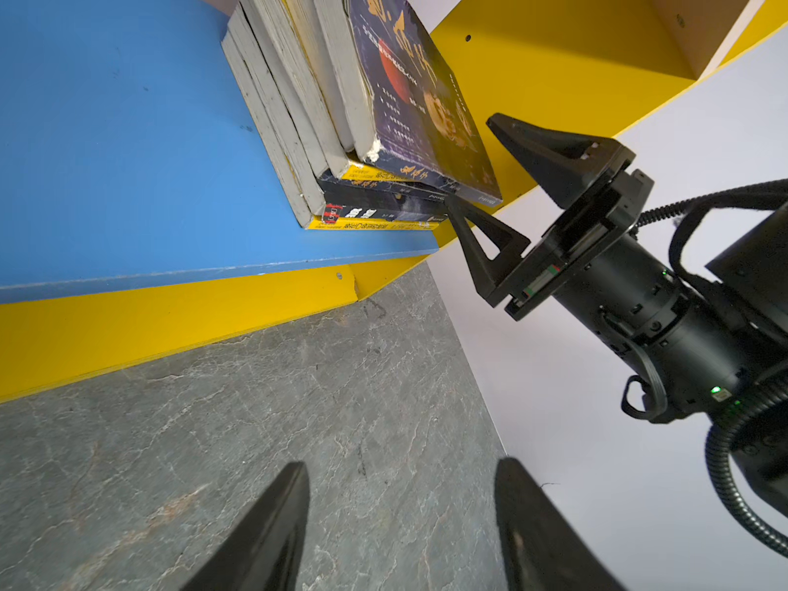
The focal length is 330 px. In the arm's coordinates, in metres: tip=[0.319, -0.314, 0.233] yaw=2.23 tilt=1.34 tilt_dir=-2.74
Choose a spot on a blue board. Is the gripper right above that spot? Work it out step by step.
Blue board: pixel (96, 177)
Spot straight below the gripper: (126, 564)
Error right in the picture ≈ -0.108 m
Error up in the picture ≈ 0.100 m
Picture right, in the arm's axes = (cos(yaw), sin(yaw)) = (cos(2.23), sin(2.23)) = (-0.612, 0.790)
Picture up, in the arm's axes = (-sin(yaw), cos(yaw)) = (-0.790, -0.612)
Move = error right · picture right + error up · picture up = -0.108 · (-0.612, 0.790) + 0.100 · (-0.790, -0.612) = (-0.013, -0.147) m
Goal = tip + move = (0.319, -0.314) + (-0.013, -0.147) = (0.306, -0.461) m
Length of the move = √((-0.013)² + (-0.147)²) = 0.148 m
Lined up (within 0.02 m)? 0.148 ≥ 0.02, so no
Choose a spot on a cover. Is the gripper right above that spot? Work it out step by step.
Cover: pixel (428, 146)
Spot straight below the gripper: (126, 564)
Error right in the picture ≈ 0.013 m
Error up in the picture ≈ 0.195 m
Picture right, in the arm's axes = (cos(yaw), sin(yaw)) = (cos(2.23), sin(2.23)) = (-0.612, 0.790)
Picture up, in the arm's axes = (-sin(yaw), cos(yaw)) = (-0.790, -0.612)
Move = error right · picture right + error up · picture up = 0.013 · (-0.612, 0.790) + 0.195 · (-0.790, -0.612) = (-0.162, -0.109) m
Goal = tip + move = (0.319, -0.314) + (-0.162, -0.109) = (0.157, -0.423) m
Length of the move = √((-0.162)² + (-0.109)²) = 0.195 m
Lined up (within 0.02 m)? 0.195 ≥ 0.02, so no
